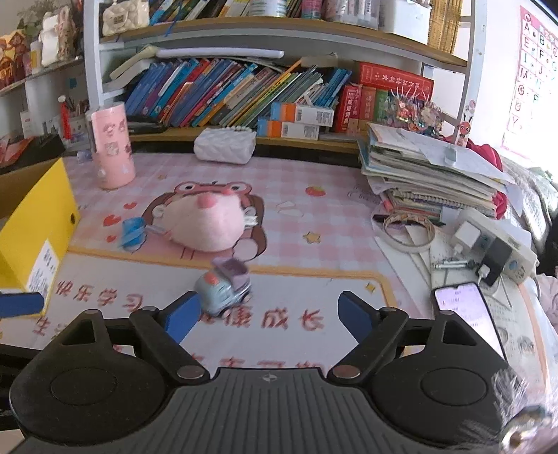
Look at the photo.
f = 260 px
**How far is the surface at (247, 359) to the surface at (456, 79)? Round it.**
98 centimeters

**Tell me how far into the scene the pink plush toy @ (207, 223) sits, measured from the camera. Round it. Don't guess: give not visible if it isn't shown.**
28 centimeters

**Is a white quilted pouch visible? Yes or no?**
Yes

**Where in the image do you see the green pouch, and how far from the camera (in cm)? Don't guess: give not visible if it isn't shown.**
not visible

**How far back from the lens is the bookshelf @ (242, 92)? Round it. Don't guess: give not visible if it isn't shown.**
60 centimeters

